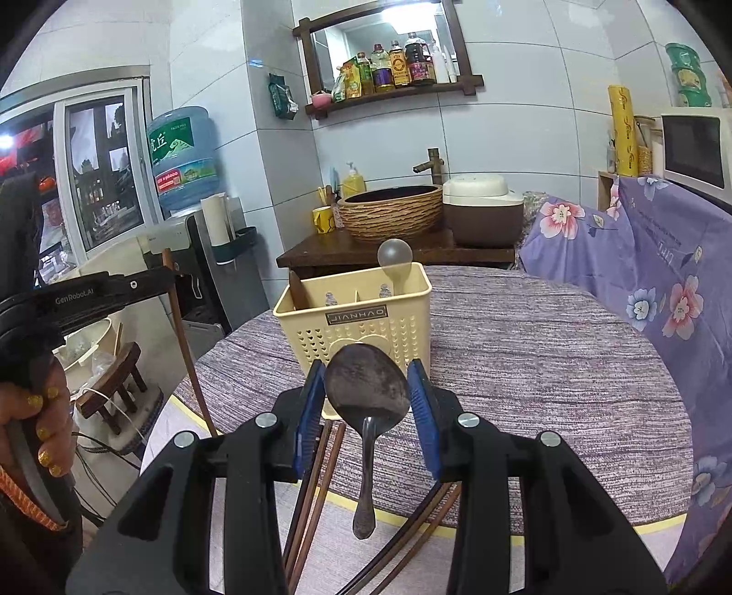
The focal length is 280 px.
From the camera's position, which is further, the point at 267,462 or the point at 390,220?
the point at 390,220

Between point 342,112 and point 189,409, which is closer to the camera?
point 189,409

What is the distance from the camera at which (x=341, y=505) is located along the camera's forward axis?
0.689ft

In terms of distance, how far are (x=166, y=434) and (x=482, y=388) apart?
0.446 meters

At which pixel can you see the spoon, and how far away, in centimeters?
(393,263), 28.5 centimeters

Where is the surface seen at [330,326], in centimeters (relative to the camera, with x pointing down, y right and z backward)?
(2.7, -3.2, -24.5)

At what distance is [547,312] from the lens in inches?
15.97

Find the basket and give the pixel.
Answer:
(357, 320)

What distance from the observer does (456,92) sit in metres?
0.880

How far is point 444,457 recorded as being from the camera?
6.5 cm

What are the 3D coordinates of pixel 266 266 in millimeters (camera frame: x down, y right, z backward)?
(-120, -406, -1095)

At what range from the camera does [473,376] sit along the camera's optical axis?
329 millimetres

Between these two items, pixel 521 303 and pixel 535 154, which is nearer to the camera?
pixel 521 303

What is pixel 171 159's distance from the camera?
2.357ft

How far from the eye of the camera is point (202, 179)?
0.827 m

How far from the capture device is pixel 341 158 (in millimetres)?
1180

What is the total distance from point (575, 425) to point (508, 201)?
573mm

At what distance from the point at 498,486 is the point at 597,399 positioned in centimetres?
31.3

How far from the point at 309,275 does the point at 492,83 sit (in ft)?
3.513
